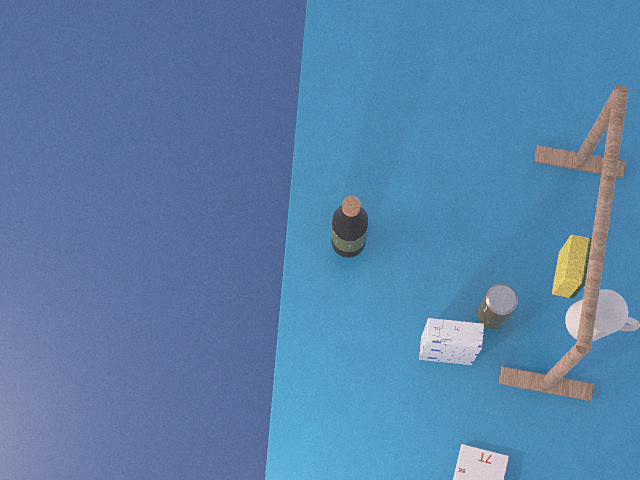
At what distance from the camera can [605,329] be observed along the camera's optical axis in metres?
2.116

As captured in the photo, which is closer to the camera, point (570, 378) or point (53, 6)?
point (570, 378)

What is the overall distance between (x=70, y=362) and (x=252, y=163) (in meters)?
0.595

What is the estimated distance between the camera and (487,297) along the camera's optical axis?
7.608 feet

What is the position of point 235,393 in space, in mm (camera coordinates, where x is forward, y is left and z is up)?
(3022, 182, -330)

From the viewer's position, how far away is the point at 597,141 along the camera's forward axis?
237.1cm

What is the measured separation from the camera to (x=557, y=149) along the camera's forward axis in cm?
251.1

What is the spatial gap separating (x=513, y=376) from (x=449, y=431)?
14.5 centimetres

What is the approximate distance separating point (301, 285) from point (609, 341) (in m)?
0.543

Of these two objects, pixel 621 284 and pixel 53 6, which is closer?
pixel 621 284

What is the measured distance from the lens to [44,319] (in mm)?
3063

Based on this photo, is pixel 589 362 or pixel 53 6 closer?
pixel 589 362

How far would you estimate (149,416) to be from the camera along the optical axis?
3.009 meters

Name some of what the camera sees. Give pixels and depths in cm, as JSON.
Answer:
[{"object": "bottle", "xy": [349, 228], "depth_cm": 231.7}, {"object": "sponge", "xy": [572, 267], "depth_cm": 216.1}]

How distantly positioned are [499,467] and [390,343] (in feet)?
0.922

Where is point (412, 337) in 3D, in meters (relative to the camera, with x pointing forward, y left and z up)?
(2.436, -0.160, -0.169)

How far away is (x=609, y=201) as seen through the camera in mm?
2118

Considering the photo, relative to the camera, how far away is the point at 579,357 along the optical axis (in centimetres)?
209.7
